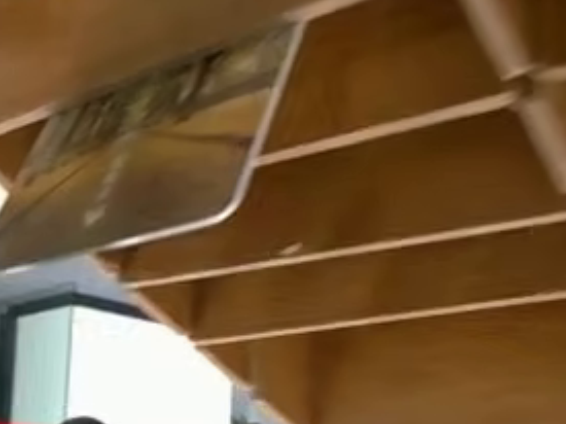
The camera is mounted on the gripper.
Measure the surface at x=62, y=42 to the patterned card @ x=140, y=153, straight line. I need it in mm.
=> Straight-line distance, the surface at x=62, y=42 to the patterned card @ x=140, y=153: 40 mm.
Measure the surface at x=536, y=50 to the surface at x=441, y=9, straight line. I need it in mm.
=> Straight-line distance, the surface at x=536, y=50 to the surface at x=441, y=9: 21 mm.
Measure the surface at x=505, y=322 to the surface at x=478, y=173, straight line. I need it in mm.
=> Straight-line distance, the surface at x=505, y=322 to the surface at x=478, y=173: 76 mm.
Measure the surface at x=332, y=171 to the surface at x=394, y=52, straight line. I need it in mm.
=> Straight-line distance, the surface at x=332, y=171 to the surface at x=394, y=52: 33 mm.
